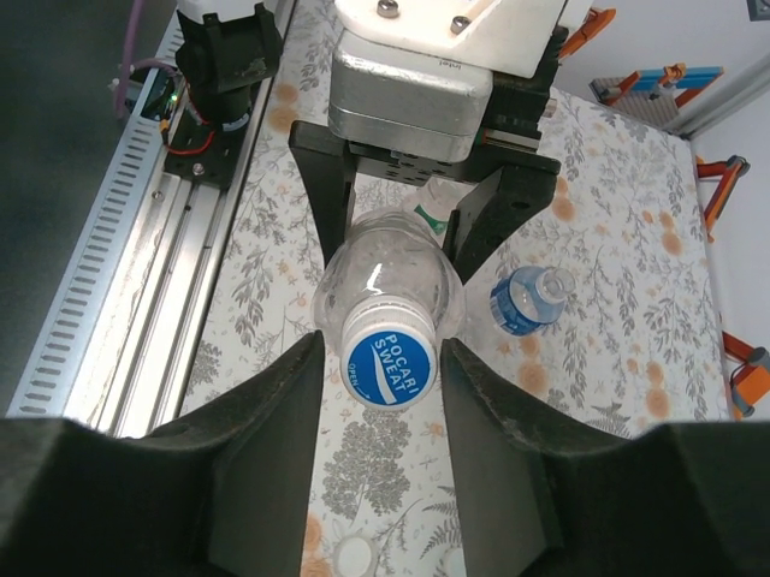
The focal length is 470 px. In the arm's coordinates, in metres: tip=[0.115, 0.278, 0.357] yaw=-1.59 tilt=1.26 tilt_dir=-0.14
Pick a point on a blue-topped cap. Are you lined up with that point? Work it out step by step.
Blue-topped cap: pixel (391, 364)
Where the gripper would land if lowered straight down: (381, 347)
Error right in the image ~ 0.001 m
Error up in the image ~ -0.007 m
Image right, in the arm's axes = (cos(yaw), sin(yaw)) = (cos(-1.59), sin(-1.59)) = (-0.019, -1.000)
Image up, in the arm's axes = (-sin(yaw), cos(yaw)) = (1.000, -0.019)
Move = error right * image right + error up * image up = 0.001 * (-0.019, -1.000) + (-0.007) * (1.000, -0.019) = (-0.007, -0.001) m
Goal = tip + move = (0.115, 0.278) + (-0.007, -0.001) = (0.108, 0.277) m
Length of the move = sqrt((-0.007)**2 + (-0.001)**2) = 0.007 m
Lined up (within 0.02 m)? 0.007 < 0.02, so yes
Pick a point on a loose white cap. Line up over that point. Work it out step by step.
Loose white cap: pixel (350, 557)
Where the gripper would land if lowered straight down: (381, 347)
Error right in the image ~ 0.093 m, ignoring height (the point only appears left of the landing spot because of the viewpoint)
Error up in the image ~ -0.112 m
Image right, in the arm's axes = (cos(yaw), sin(yaw)) = (cos(-1.59), sin(-1.59)) = (-0.019, -1.000)
Image up, in the arm's axes = (-sin(yaw), cos(yaw)) = (1.000, -0.019)
Move = error right * image right + error up * image up = 0.093 * (-0.019, -1.000) + (-0.112) * (1.000, -0.019) = (-0.114, -0.091) m
Goal = tip + move = (0.115, 0.278) + (-0.114, -0.091) = (0.001, 0.187) m
Length of the move = sqrt((-0.114)**2 + (-0.091)**2) = 0.146 m
Already lined up (within 0.02 m)? 0.146 >= 0.02, so no
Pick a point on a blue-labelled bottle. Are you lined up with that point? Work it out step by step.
Blue-labelled bottle: pixel (526, 302)
Where the gripper would land if lowered straight down: (381, 347)
Error right in the image ~ 0.227 m
Error up in the image ~ 0.117 m
Image right, in the arm's axes = (cos(yaw), sin(yaw)) = (cos(-1.59), sin(-1.59)) = (-0.019, -1.000)
Image up, in the arm's axes = (-sin(yaw), cos(yaw)) = (1.000, -0.019)
Move = error right * image right + error up * image up = 0.227 * (-0.019, -1.000) + 0.117 * (1.000, -0.019) = (0.113, -0.229) m
Goal = tip + move = (0.115, 0.278) + (0.113, -0.229) = (0.228, 0.049) m
Length of the move = sqrt(0.113**2 + (-0.229)**2) = 0.255 m
Lined up (within 0.02 m)? 0.255 >= 0.02, so no
